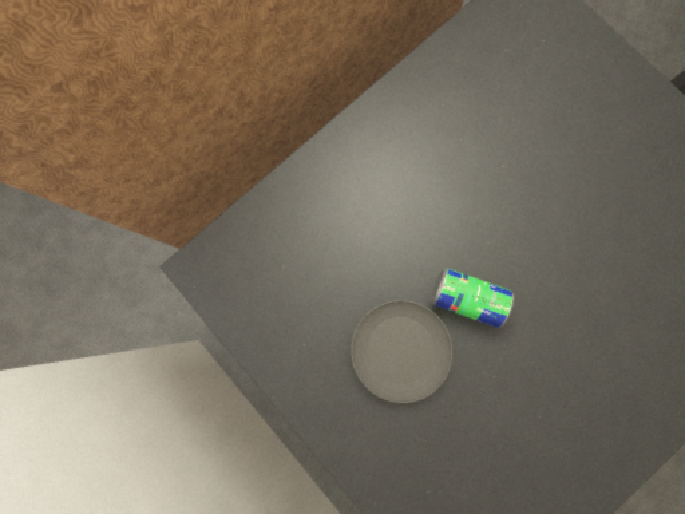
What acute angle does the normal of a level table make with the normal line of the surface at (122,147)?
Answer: 90 degrees
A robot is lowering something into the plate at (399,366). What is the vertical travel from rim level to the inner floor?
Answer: 0.6 inches
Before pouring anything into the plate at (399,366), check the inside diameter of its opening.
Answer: 6.6 inches
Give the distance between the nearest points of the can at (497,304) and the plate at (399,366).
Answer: 0.4 inches
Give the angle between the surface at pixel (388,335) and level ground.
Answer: 0 degrees
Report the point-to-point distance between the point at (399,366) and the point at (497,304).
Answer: 7.7 inches
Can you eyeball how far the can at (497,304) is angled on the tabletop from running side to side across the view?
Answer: 20 degrees
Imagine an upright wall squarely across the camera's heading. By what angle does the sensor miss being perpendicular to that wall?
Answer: 8 degrees
